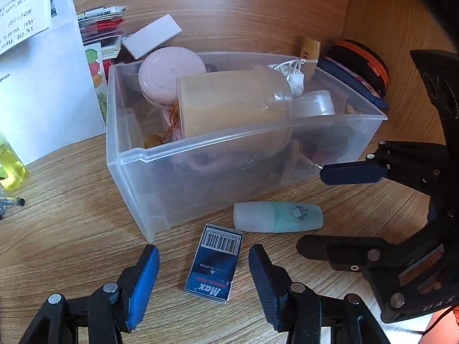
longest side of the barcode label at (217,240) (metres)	0.025
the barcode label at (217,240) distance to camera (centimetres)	13.0
